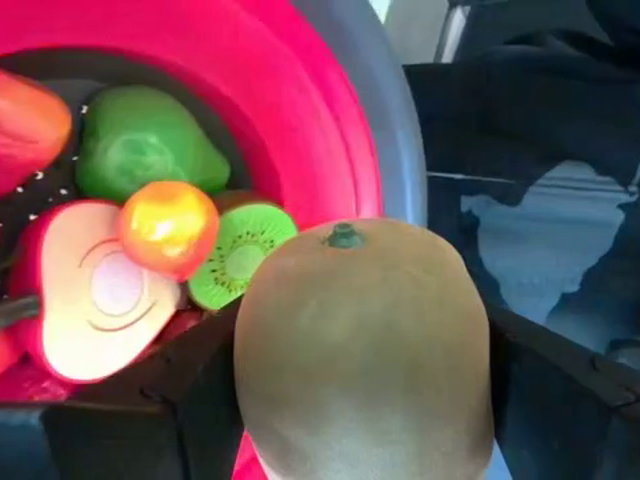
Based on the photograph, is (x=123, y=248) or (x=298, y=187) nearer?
(x=123, y=248)

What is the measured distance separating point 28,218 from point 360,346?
126mm

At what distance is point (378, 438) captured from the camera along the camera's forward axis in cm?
7.2

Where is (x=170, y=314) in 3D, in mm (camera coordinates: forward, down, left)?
(162, 28, 56)

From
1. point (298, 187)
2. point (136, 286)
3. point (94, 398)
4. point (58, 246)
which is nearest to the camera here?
point (94, 398)

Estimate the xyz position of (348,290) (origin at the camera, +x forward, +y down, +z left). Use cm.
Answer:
(7.8, 0.9, -0.5)

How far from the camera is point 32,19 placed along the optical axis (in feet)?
0.349

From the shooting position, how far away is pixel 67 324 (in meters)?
0.133

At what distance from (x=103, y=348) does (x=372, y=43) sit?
0.438ft

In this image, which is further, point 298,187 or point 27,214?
point 298,187

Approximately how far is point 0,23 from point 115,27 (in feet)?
0.091

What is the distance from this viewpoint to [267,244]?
172 millimetres

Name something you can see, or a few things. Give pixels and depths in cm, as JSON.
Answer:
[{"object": "brown kiwi", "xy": [363, 354], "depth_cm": 7.4}]

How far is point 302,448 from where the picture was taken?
0.248 ft

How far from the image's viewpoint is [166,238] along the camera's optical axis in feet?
0.446

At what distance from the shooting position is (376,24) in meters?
0.135

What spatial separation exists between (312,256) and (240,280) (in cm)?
9.1

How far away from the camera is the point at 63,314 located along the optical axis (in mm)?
131
